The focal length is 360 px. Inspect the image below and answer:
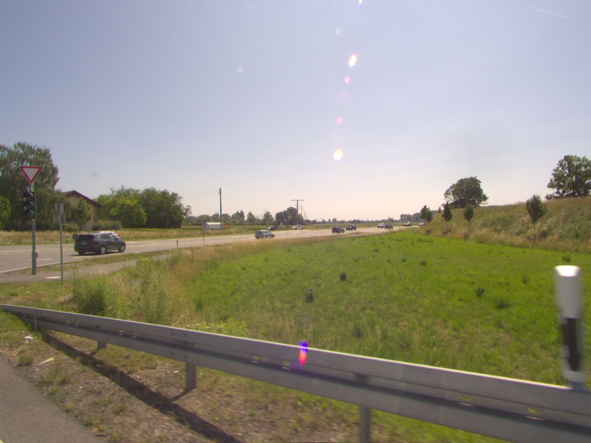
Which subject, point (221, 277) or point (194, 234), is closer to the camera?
point (221, 277)

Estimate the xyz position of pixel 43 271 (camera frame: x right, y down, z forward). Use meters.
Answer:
(-11.45, 2.22, 17.27)

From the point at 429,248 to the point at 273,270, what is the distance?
2604 centimetres

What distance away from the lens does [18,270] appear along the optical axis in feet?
57.8

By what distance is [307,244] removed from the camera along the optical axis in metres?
52.9

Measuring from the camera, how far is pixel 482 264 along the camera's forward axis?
26.9 meters

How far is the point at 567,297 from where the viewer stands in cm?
1528

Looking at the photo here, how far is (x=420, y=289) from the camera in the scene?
17.5m

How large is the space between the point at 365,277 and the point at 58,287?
15.3 metres

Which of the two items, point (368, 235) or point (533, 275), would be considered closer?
point (533, 275)

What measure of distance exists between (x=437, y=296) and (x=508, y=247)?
112 feet

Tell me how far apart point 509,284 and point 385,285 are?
651 cm

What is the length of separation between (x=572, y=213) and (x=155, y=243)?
50.6 m

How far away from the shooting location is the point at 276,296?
16667 millimetres

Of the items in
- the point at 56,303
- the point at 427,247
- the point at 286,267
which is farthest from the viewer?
the point at 427,247

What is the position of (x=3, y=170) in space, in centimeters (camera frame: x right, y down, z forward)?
(-4790, -809, 6291)

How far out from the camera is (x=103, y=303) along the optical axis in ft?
28.5

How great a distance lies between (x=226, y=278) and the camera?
21582mm

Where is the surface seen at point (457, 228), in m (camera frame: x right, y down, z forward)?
(31.03, 1.28, 67.59)

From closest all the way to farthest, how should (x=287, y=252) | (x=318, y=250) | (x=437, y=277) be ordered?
(x=437, y=277) → (x=287, y=252) → (x=318, y=250)

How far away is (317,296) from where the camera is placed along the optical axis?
54.8 ft

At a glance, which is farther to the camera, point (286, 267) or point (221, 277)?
point (286, 267)

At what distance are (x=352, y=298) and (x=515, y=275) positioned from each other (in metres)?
12.1
